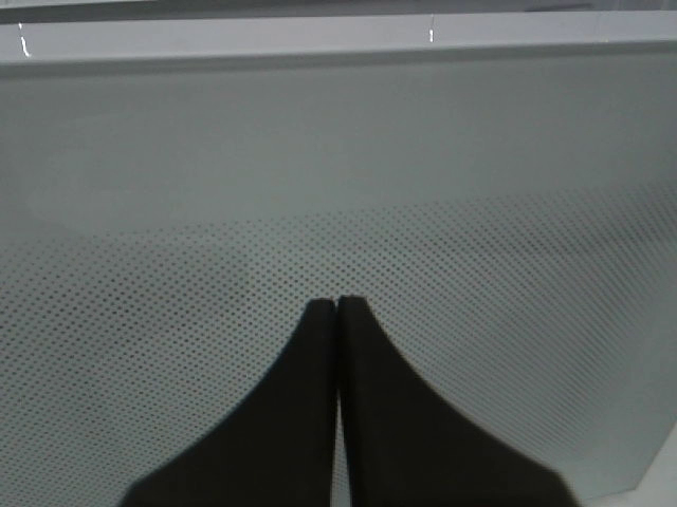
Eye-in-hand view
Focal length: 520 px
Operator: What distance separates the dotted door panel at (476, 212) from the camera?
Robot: 34.1 cm
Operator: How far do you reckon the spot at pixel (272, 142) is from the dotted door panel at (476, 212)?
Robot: 14.1 cm
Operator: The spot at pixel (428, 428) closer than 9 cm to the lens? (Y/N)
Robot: Y
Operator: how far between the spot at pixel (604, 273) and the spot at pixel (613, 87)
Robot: 14.0 cm
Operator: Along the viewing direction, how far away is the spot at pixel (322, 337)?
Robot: 9.8 cm
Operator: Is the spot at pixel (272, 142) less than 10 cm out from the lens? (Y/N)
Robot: N
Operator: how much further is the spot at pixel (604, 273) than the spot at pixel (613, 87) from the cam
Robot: 7.0 cm
